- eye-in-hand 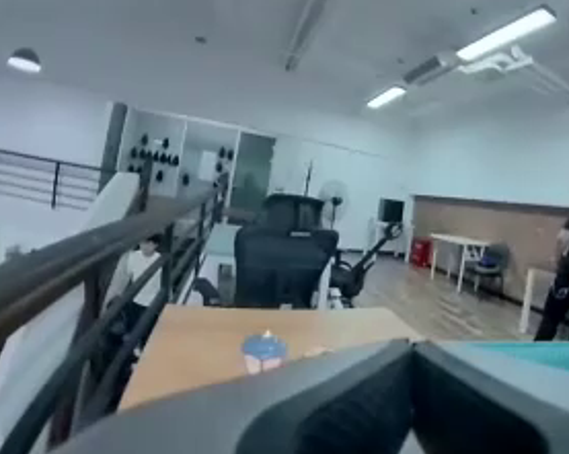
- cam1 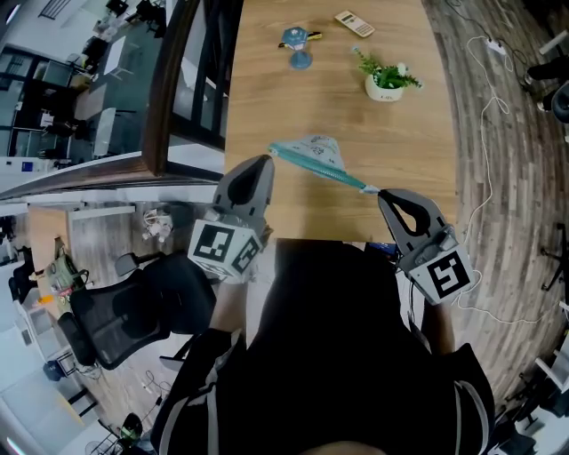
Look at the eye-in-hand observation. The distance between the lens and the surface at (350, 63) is 4.7m.
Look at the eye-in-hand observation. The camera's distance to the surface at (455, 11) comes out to 2.6m.
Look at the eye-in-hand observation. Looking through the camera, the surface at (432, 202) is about 5.1m away.
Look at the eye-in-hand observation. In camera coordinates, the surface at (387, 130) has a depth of 5.6m.
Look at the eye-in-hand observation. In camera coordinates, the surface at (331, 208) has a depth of 5.7m.
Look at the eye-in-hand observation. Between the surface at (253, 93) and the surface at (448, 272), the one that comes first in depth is the surface at (448, 272).
